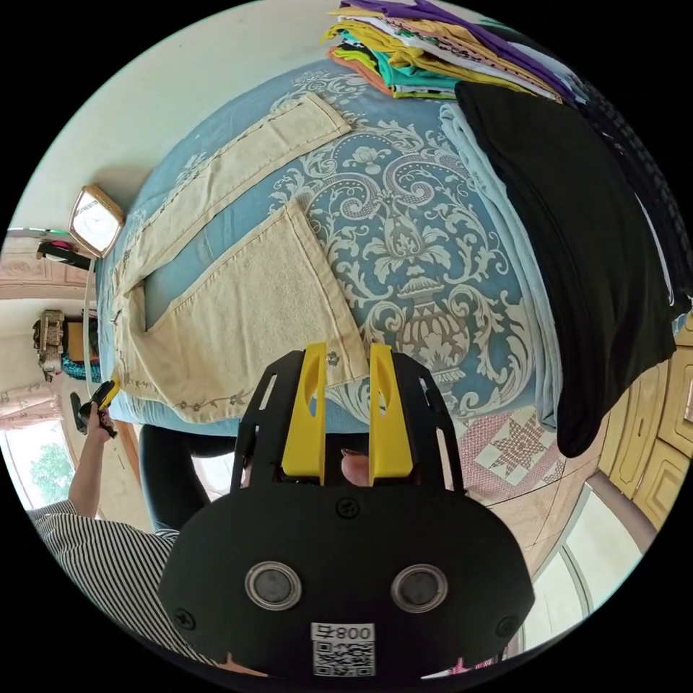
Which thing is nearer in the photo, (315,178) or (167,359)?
(315,178)

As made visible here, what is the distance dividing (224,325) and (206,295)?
0.071m

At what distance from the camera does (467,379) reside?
0.186m

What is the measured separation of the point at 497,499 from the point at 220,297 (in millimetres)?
1332

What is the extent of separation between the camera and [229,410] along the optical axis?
25.8 cm

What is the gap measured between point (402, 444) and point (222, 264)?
1.104ft

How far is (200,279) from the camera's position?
276 mm

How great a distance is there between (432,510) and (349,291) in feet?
0.668

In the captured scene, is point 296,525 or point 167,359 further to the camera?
point 167,359

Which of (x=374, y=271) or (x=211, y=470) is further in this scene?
(x=211, y=470)

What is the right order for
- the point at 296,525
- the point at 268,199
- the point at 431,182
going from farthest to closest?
the point at 268,199
the point at 431,182
the point at 296,525

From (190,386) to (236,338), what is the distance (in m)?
0.143

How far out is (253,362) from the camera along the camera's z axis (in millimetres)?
245

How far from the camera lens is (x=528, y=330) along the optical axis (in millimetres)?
166

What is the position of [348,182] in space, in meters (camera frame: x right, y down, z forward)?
(-0.001, -0.219, 0.209)

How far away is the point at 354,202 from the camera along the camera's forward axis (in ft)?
0.685

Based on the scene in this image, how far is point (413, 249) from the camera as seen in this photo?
196 millimetres

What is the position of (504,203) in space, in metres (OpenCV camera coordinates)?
(0.153, -0.145, 0.130)

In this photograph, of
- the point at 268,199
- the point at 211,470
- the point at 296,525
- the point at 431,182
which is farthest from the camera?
the point at 211,470

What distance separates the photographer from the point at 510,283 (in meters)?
0.170

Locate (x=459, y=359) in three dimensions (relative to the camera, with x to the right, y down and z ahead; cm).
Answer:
(11.2, 0.7, 18.8)

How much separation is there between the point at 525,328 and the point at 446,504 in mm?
213

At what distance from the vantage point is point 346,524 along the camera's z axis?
0.136ft
